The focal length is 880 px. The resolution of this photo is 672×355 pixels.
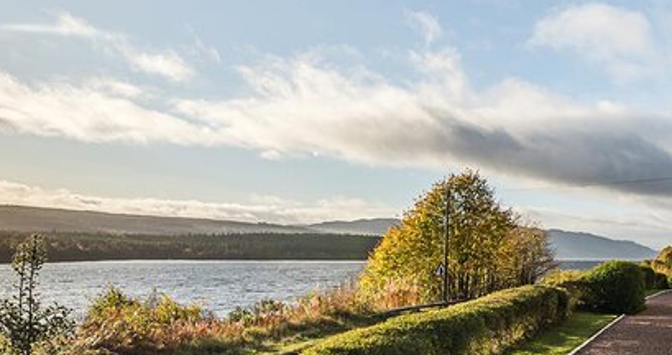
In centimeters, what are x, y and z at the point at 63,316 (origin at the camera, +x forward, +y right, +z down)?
(625, -172, 88)

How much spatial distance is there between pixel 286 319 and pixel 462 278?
40.4 feet

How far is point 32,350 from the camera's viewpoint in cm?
610

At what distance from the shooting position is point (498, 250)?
34935 millimetres

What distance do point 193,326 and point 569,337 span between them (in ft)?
30.5

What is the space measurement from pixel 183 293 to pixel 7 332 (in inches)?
1832

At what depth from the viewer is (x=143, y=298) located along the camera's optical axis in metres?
31.6

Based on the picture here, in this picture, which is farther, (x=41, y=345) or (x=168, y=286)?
(x=168, y=286)

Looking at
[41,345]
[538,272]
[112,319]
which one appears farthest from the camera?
[538,272]

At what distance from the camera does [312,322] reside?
24985 millimetres

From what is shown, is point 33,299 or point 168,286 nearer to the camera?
point 33,299

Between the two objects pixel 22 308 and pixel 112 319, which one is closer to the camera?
pixel 22 308

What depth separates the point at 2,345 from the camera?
6.08 metres

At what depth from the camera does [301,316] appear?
2588 centimetres

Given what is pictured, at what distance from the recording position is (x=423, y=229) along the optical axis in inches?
1357

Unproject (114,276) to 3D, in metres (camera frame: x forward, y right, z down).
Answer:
(82.48, -18.67, 8.33)

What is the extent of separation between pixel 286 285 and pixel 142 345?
41.5 m

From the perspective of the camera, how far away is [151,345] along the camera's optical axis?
65.3 feet

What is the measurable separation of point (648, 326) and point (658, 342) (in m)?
3.82

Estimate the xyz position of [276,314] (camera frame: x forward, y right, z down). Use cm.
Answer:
(2611, -152, 381)

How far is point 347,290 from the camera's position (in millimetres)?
32771

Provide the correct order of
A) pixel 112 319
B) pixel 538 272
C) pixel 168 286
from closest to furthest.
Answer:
pixel 112 319
pixel 538 272
pixel 168 286

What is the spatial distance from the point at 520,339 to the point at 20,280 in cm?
1453
